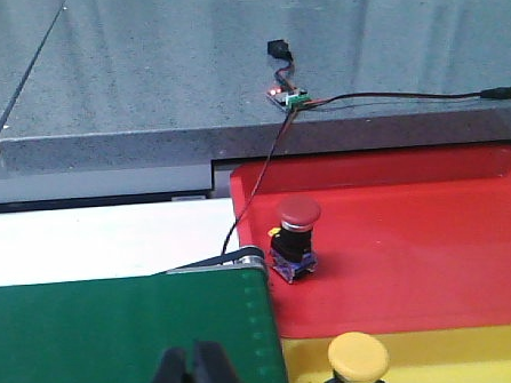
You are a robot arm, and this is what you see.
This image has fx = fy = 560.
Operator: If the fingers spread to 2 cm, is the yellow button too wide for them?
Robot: Yes.
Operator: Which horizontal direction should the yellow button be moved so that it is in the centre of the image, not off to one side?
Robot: Left.
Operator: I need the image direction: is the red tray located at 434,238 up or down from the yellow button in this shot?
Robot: Up.
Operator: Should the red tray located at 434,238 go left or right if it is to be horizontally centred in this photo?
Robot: Left.
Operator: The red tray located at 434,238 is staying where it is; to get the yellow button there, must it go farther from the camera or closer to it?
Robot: Farther.
